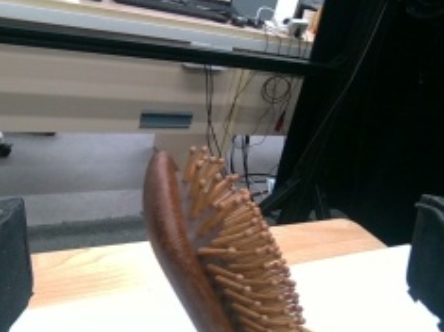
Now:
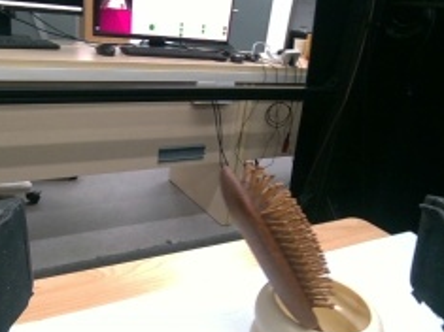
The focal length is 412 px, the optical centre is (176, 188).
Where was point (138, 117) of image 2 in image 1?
[122, 75]
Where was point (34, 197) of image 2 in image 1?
[5, 149]
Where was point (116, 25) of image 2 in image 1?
out of view
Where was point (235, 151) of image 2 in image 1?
[224, 124]
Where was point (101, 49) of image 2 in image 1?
out of view
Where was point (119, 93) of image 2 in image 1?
[97, 42]
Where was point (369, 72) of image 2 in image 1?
[380, 53]
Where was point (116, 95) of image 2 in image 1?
[92, 44]
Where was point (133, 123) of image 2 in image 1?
[115, 80]
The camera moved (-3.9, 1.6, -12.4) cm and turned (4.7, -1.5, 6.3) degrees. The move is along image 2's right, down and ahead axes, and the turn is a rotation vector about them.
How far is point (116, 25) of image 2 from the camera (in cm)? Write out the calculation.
Match in image 1: out of view, so can't triangulate
Depth by eye: about 168.3 cm
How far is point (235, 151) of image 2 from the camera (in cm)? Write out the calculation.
Match in image 1: (224, 124)
Lens distortion: small
With the camera's turn undone = (224, 124) rotated by (-4.7, 1.5, -6.3) degrees = (229, 153)
Shift in x = 229 - 235 = -6 px, too small to triangulate
Depth by eye: about 180.2 cm
